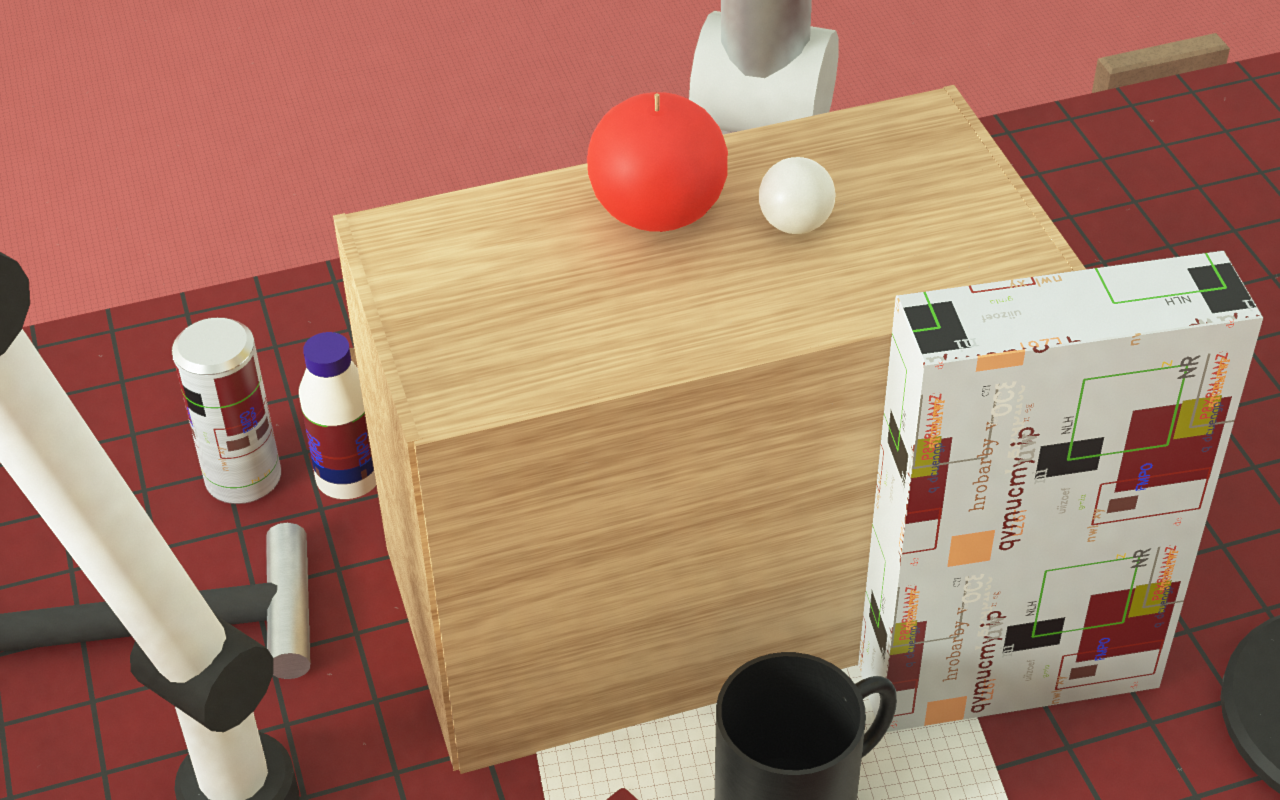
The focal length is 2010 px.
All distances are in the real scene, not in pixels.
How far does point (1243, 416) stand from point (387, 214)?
2.142 ft

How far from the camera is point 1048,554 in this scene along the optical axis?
1150 mm

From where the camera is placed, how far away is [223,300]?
5.050 feet

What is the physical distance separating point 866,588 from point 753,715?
107 millimetres

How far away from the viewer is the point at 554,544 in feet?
3.647

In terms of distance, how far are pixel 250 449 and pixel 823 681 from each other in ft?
1.427

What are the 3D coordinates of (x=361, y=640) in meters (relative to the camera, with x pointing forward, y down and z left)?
(1.307, 0.156, 0.181)

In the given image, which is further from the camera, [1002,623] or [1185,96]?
[1185,96]

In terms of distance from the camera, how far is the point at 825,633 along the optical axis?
49.23 inches

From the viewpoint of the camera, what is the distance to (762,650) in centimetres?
124.2

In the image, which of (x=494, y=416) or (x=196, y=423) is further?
(x=196, y=423)

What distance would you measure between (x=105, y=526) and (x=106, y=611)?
351mm

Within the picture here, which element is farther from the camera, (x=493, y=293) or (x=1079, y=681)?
(x=1079, y=681)

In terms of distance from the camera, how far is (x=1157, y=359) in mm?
1049

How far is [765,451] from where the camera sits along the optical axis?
111.2 cm

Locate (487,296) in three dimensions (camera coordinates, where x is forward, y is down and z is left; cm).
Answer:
(110.3, -5.7, 8.4)

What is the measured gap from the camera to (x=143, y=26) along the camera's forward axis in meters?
3.351
